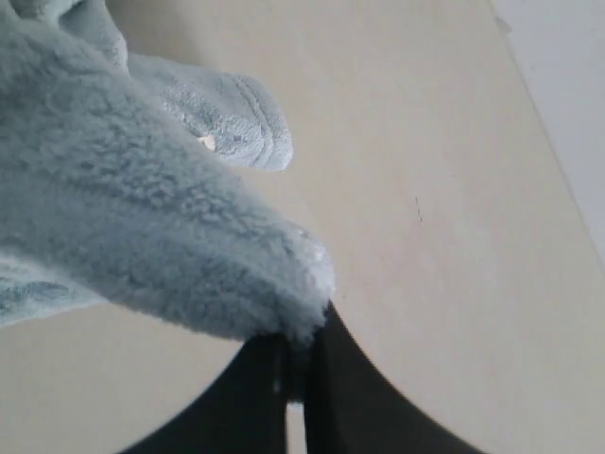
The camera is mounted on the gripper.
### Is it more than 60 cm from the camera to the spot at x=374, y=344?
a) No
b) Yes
a

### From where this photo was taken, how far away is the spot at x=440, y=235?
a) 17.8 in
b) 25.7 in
a

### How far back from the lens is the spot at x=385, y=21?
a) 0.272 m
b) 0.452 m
b

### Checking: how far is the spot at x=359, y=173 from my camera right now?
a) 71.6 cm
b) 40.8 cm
b

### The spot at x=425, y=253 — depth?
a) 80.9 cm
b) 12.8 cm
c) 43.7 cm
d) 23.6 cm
c

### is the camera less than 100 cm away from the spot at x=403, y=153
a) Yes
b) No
a

